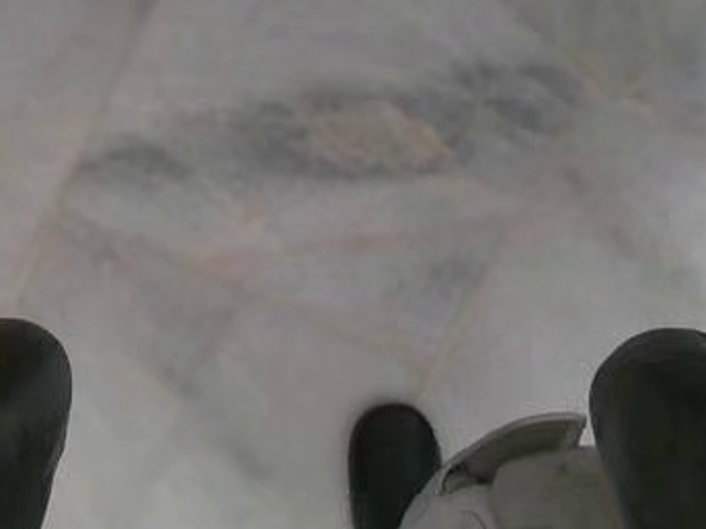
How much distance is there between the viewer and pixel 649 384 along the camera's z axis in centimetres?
9.4

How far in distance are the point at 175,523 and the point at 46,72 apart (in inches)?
13.64

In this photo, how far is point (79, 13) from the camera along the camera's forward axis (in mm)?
617

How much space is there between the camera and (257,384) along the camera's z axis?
0.597 metres

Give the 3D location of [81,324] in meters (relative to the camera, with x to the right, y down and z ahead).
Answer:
(-0.199, 0.044, 0.594)

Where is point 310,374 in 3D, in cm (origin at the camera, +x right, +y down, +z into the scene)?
(-3.1, 8.0, 60.0)

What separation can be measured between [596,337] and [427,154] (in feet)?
0.588

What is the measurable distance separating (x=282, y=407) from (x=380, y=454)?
0.261 ft

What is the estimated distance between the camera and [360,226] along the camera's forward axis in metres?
0.613

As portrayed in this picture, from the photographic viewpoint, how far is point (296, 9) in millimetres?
627

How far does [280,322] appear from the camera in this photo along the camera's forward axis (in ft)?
1.976

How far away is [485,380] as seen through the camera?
0.606 m

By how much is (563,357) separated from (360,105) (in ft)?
0.770

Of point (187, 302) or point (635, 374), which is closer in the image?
point (635, 374)

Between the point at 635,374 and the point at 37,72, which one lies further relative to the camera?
the point at 37,72

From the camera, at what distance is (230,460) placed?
0.590m

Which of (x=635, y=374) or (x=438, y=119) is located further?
(x=438, y=119)

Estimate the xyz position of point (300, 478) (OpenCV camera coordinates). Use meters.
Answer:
(-0.038, 0.155, 0.592)

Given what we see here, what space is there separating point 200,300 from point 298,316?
73 mm

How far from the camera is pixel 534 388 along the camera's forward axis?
1.994 ft

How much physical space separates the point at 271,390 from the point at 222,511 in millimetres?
95
